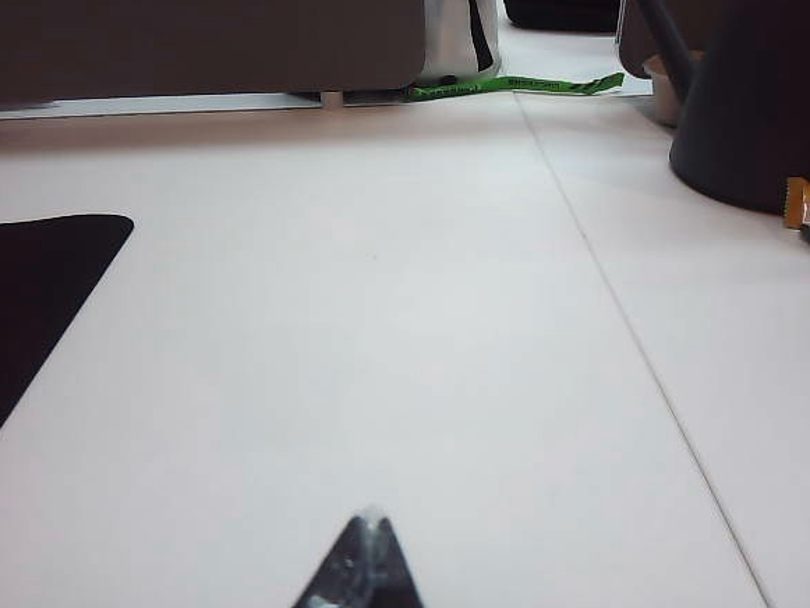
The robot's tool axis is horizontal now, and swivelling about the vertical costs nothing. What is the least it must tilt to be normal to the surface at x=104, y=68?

approx. 2 degrees

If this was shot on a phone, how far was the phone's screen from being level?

approx. 54 degrees

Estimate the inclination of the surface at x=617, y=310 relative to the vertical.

approx. 90 degrees

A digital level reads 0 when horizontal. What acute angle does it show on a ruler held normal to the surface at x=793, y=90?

approx. 8 degrees

